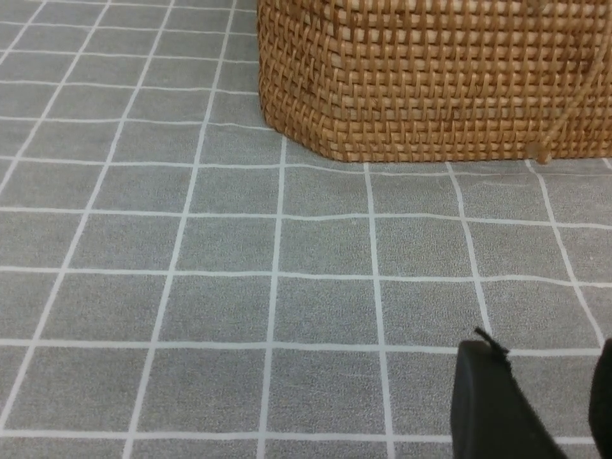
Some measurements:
How far does the surface at [338, 424] lie from the point of view of this shot?
Answer:
0.206m.
At which pixel can you see the basket, and how far away, in metres? Write "none" for anything that's not in the picture.
Answer:
[472, 77], 0.281m
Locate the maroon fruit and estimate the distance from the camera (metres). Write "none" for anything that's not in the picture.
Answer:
none
The surface at [338, 359] vs the surface at [125, 186], which is nearer the lens?
Answer:
The surface at [338, 359].
